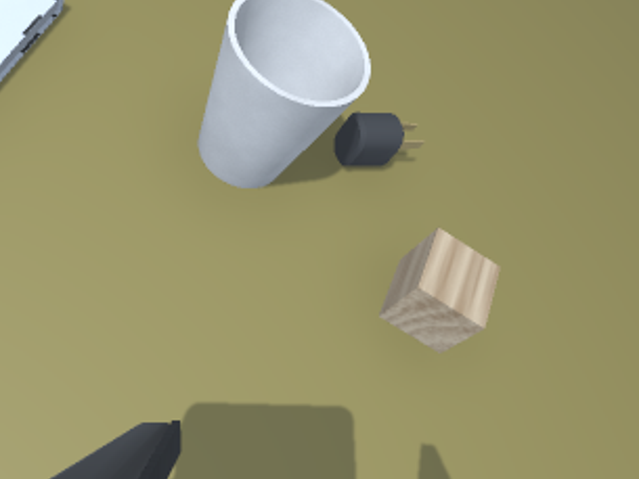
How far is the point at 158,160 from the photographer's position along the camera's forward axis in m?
0.34

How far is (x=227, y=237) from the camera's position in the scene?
13.34 inches

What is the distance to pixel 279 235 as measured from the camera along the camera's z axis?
1.156ft

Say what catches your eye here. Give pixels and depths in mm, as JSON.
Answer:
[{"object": "block", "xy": [441, 291], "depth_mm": 327}, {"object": "cup", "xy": [292, 59], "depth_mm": 340}, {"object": "plug", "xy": [371, 139], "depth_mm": 367}]

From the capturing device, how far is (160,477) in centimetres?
10.3

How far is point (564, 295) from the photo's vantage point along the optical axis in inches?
16.56

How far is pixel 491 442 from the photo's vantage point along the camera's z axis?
0.35 metres

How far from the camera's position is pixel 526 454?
354mm

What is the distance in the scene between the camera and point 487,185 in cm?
43.8
